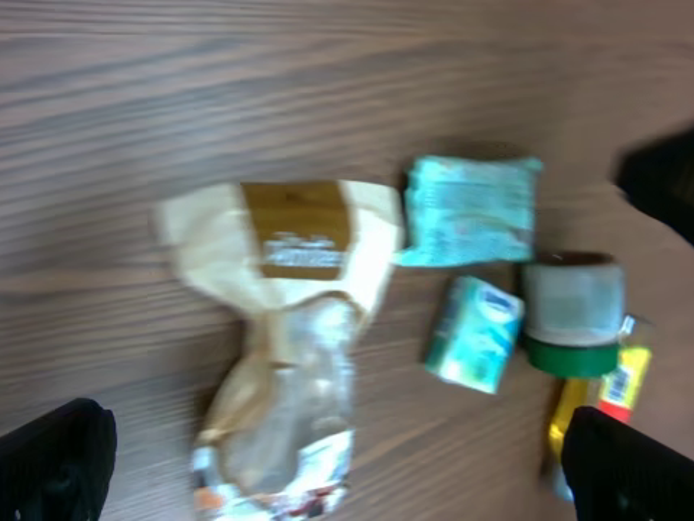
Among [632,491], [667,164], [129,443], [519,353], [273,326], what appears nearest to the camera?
[632,491]

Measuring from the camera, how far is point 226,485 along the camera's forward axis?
0.247 m

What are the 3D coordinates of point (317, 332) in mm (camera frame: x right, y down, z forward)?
(-18, 42, 279)

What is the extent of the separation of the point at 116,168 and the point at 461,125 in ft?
0.775

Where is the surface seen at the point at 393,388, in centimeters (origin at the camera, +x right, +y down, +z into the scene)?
(3.4, 9.4, 34.7)

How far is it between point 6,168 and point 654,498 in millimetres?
288

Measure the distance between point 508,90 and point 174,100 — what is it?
0.805ft

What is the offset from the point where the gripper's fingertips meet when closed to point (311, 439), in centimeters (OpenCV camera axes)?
(-1.7, 7.1, 18.0)

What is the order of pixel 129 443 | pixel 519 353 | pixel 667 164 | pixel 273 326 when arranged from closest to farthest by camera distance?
1. pixel 667 164
2. pixel 273 326
3. pixel 129 443
4. pixel 519 353

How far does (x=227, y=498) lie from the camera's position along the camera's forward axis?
0.249 metres

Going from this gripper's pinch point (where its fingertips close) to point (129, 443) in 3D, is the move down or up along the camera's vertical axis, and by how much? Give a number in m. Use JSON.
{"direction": "down", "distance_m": 0.075}

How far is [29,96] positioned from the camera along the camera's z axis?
236 mm

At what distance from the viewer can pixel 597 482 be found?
86 mm

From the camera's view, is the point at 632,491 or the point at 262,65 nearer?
the point at 632,491

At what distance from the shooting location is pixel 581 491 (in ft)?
0.297

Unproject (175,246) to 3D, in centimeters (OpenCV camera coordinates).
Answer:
(-9.0, -0.7, 24.3)

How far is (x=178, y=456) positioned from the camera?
287 mm

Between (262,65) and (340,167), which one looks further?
(340,167)

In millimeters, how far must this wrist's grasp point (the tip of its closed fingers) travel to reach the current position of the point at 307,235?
172

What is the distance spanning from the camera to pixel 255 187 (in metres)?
0.261

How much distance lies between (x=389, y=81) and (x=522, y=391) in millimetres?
274

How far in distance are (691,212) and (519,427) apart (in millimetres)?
281

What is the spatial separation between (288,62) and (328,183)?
80 mm

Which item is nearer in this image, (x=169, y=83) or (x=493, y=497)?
(x=169, y=83)

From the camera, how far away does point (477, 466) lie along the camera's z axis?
389mm

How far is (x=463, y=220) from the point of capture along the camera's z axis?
12.84 inches

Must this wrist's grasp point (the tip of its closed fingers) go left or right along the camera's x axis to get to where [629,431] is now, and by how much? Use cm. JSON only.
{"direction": "right", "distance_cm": 5.2}
